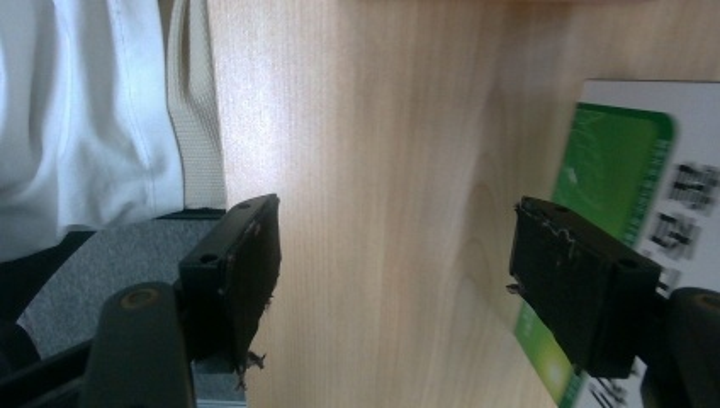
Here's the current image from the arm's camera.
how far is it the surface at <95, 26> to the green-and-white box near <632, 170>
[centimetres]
24.3 cm.
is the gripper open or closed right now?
it's open, with a wide gap between the two fingers.
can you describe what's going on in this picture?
the camera looks down past two black gripper fingers at a light wood surface. there's a flat green and white item with dark printing on the right, and white fabric next to a beige woven strip on the left. a bit of something reddish-brown peeks in at the top.
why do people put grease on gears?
grease cuts down friction and wear so the gears run smoothly and last longer.
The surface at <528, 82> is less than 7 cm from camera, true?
Nope.
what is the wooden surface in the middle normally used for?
it looks like a tabletop, which is normally used for putting things on or working at.
